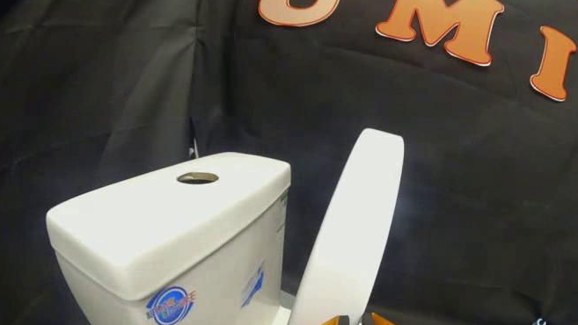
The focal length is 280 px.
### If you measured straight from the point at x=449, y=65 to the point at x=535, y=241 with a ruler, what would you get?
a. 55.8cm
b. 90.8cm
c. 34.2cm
b

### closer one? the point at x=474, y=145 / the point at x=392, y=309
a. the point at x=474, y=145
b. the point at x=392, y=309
a

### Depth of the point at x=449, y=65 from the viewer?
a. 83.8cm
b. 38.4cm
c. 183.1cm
a

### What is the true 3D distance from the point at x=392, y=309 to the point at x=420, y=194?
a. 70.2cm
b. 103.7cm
a

